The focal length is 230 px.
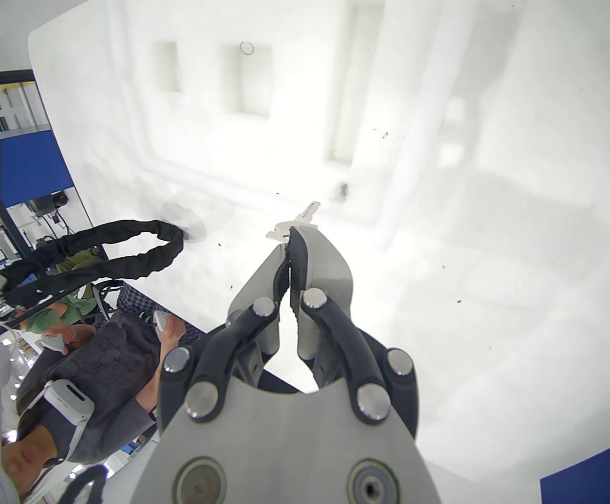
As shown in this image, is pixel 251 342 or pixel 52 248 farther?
pixel 52 248

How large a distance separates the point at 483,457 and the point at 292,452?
437 mm

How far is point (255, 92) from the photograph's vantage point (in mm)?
172

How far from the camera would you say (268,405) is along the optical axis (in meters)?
0.06

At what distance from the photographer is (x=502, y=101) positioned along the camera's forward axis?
4.94 inches

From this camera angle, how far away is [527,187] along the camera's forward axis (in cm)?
13.8

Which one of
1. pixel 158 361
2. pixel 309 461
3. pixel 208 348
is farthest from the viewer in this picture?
pixel 158 361

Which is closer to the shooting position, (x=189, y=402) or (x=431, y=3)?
(x=189, y=402)

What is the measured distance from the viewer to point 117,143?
349 mm

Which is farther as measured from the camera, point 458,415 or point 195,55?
point 458,415

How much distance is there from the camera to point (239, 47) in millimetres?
158

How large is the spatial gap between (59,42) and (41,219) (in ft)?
13.50

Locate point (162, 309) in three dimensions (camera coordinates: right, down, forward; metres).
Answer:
(-0.446, 0.228, 0.775)

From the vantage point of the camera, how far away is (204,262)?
0.39m

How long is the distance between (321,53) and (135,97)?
8.31 inches

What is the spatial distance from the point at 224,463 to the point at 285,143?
0.596ft

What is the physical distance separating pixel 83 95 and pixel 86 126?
0.05m

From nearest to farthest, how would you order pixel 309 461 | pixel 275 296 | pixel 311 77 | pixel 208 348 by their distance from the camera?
pixel 309 461 < pixel 208 348 < pixel 275 296 < pixel 311 77

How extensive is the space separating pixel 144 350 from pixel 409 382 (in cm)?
104.5

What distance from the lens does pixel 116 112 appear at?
31.2cm

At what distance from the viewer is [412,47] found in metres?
0.11

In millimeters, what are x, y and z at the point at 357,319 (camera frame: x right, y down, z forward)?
(77, 93, 275)

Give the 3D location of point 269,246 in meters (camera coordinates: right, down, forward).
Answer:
(-0.032, 0.004, 0.290)
